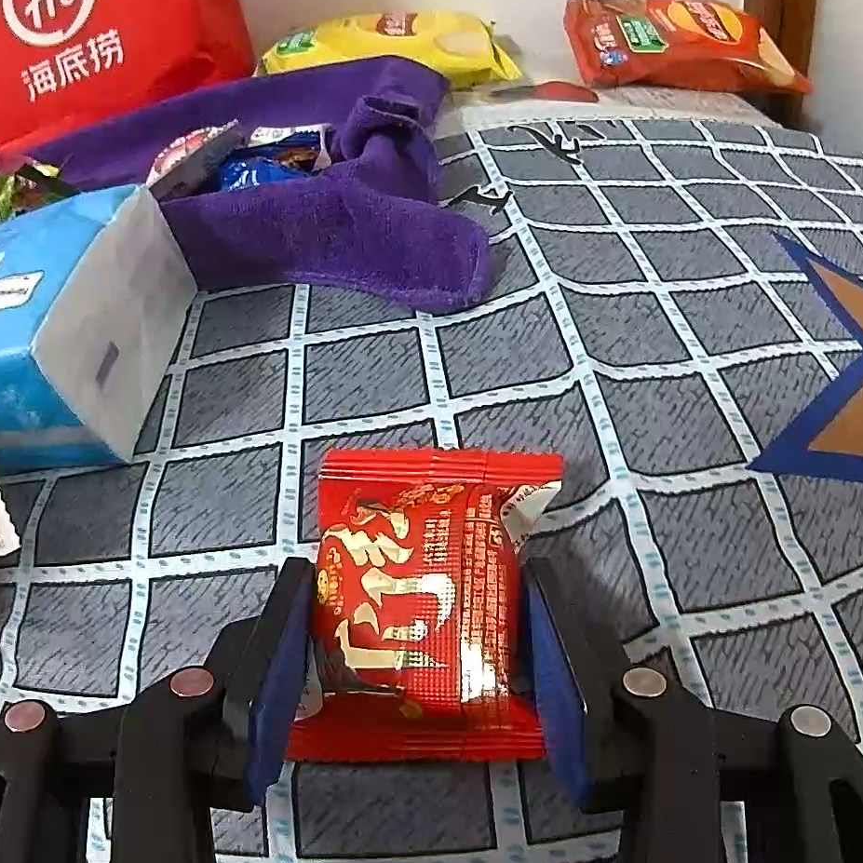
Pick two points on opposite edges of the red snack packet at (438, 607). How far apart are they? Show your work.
True span: about 3.8 cm
Opposite edges: (315, 598), (519, 613)
Span in the image = sqrt((519 - 315)^2 + (613 - 598)^2) = 205 px
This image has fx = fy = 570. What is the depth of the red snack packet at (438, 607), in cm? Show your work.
Depth = focal length * true span / span in the image = 570 * 3.8 / 205 = 10.6 cm
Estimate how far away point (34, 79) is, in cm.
29.8
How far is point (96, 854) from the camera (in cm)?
8.5
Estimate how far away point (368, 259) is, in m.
0.187
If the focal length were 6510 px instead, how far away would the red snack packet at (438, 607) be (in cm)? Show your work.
Depth = focal length * true span / span in the image = 6510 * 3.8 / 205 = 120.7 cm
